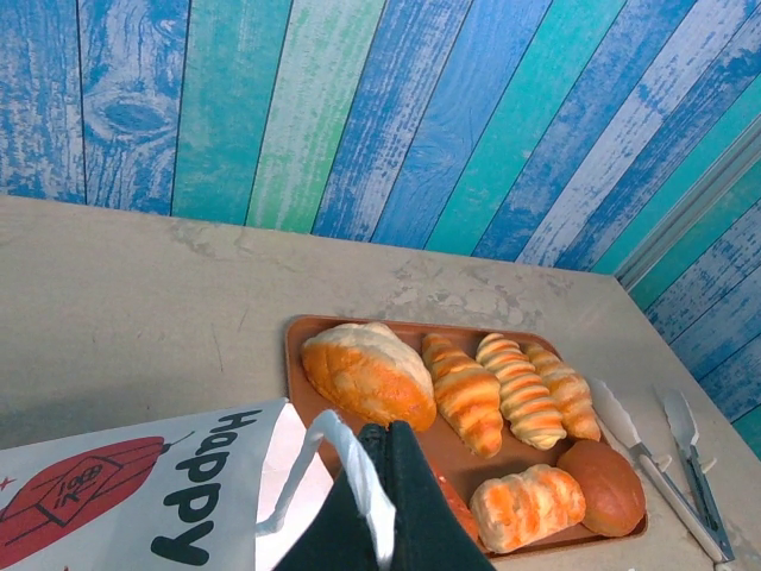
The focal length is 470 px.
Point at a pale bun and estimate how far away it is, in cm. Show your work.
Pixel: (366, 375)
Edges: (307, 377), (429, 377)
Apparent size = 429 - 307 = 122 px
Physical size ≈ 12.3 cm
Distance from the camera = focal length · physical size / apparent size = 470 · 12.3 / 122 = 47.4 cm
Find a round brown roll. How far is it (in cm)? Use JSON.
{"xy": [609, 485], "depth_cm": 45.8}
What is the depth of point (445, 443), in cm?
48.1
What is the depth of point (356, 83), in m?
0.548
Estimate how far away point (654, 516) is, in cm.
51.6
